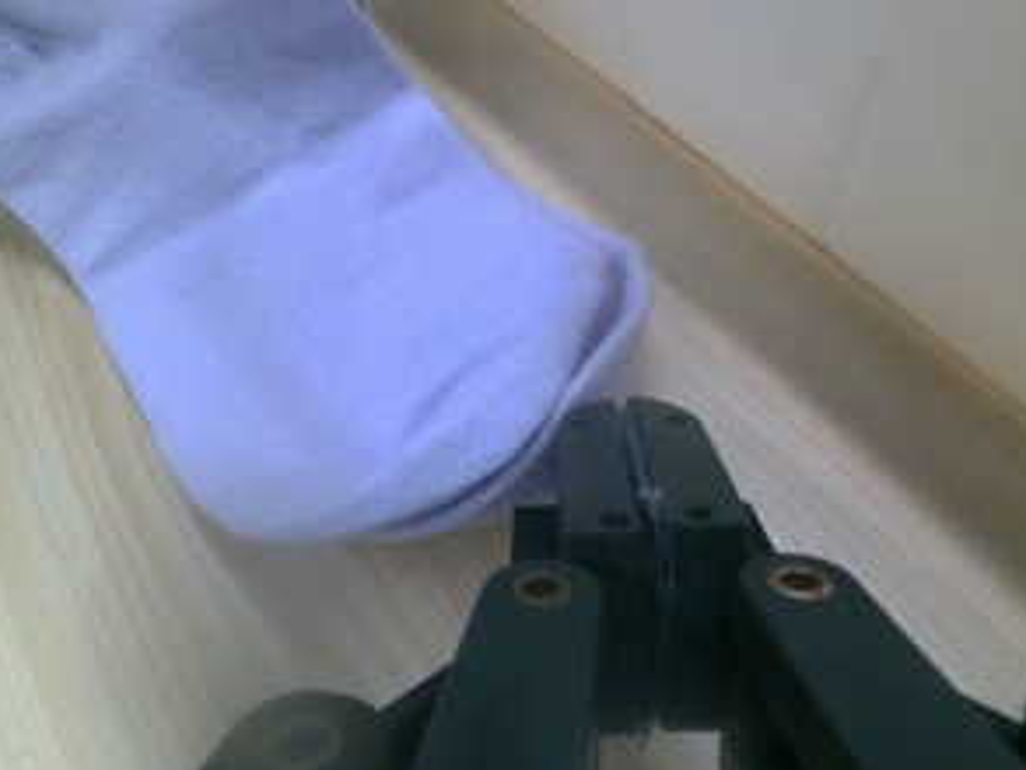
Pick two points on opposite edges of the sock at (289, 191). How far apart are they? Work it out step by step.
True size ≈ 8.1 cm
Edge pixels: (126, 377), (397, 70)
Size in the image = √((397 − 126)² + (377 − 70)²) = 409 px
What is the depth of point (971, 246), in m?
0.11
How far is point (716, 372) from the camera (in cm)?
13.9
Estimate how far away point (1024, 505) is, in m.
0.12
